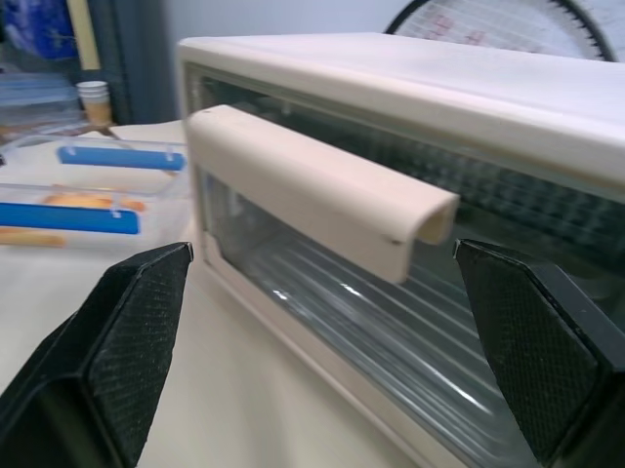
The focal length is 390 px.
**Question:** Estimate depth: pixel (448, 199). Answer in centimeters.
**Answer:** 12.0 centimeters or so.

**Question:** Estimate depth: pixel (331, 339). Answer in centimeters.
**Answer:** 22.7 centimeters or so.

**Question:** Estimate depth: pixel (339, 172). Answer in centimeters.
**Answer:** 13.9 centimeters or so.

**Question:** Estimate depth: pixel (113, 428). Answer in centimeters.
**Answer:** 6.1 centimeters or so.

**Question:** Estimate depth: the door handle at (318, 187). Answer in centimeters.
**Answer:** 13.9 centimeters or so.

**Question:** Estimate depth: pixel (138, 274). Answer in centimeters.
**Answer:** 7.3 centimeters or so.

